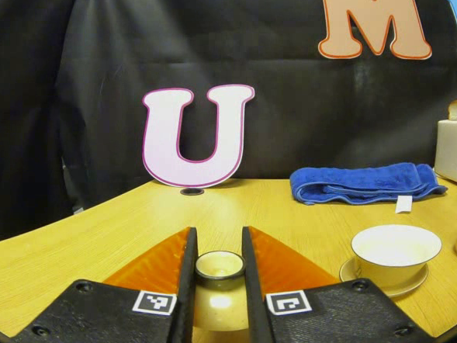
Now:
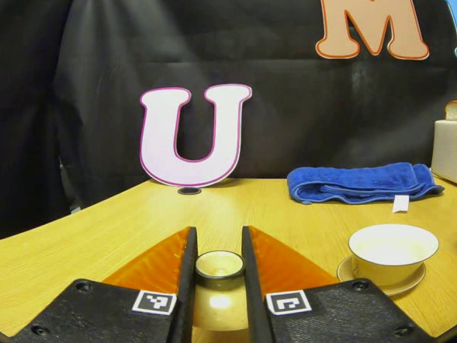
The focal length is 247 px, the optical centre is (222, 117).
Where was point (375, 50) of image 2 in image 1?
[377, 50]
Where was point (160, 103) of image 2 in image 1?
[163, 104]
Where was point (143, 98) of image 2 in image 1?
[146, 99]
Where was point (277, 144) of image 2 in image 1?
[280, 145]
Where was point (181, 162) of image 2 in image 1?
[183, 163]
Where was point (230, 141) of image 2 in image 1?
[232, 142]
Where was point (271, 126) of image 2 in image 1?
[273, 126]
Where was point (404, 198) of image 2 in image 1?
[407, 198]
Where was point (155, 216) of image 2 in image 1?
[157, 217]
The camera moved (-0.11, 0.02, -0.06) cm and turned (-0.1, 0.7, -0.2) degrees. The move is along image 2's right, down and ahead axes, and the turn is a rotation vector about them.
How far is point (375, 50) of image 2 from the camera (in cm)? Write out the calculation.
Same point in image 1: (377, 50)
Lens distortion: too large to triangulate
Depth by eye ≈ 62.0 cm
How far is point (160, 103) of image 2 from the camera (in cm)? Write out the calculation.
Same point in image 1: (163, 104)
Lens distortion: small
Corrected for the turn = (163, 104) rotated by (0.1, -0.7, 0.2) degrees = (160, 103)
Shift in x = 160 − 160 = 0 px, too small to triangulate
Depth by eye ≈ 79.1 cm
